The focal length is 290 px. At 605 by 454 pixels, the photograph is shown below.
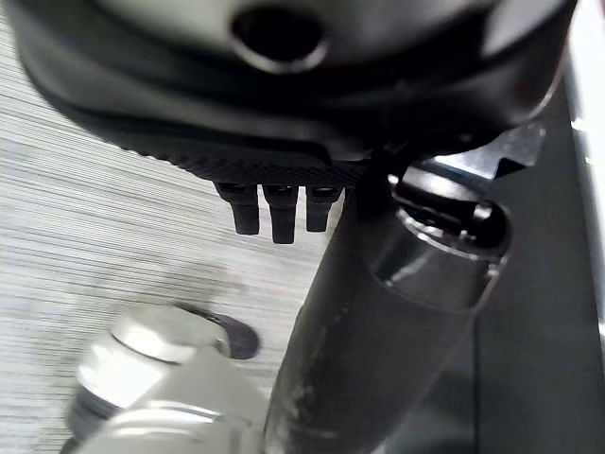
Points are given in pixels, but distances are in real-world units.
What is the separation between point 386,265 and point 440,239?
14 millimetres

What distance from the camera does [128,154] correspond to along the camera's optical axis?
1.690 feet

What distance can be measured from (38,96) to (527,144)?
0.696 metres

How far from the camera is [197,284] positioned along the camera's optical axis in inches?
19.99

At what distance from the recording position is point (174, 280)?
0.502m

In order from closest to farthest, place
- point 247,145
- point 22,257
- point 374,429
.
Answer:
point 247,145 → point 374,429 → point 22,257

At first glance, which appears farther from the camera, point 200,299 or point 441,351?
point 200,299

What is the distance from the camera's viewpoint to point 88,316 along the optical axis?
459 mm

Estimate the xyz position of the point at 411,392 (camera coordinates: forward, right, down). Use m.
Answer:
(0.084, 0.028, 0.045)

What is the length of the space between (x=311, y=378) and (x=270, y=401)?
42 mm

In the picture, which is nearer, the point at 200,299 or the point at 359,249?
the point at 359,249

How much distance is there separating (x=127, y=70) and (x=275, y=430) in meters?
0.131

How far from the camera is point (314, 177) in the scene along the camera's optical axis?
0.081 m

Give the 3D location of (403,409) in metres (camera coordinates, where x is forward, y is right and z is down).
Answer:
(0.088, 0.027, 0.052)

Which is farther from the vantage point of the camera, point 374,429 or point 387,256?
point 374,429

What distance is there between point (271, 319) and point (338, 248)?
0.481m

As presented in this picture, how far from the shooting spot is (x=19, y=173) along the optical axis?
45.3 cm

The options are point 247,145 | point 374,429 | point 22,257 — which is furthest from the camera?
point 22,257

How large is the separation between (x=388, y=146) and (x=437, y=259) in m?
0.028

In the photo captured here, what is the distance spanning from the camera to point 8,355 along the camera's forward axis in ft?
1.357

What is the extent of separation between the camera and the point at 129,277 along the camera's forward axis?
0.486 metres

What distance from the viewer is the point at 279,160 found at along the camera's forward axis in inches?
2.73

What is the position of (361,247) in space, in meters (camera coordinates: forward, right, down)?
(0.075, 0.012, 0.002)
